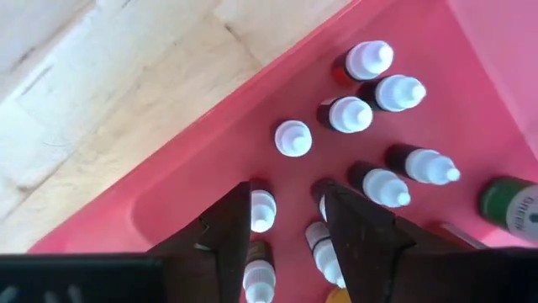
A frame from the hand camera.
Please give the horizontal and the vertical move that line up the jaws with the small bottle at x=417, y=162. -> right by 6.6cm, up by 0.1cm
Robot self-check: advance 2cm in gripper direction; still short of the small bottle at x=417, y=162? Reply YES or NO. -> YES
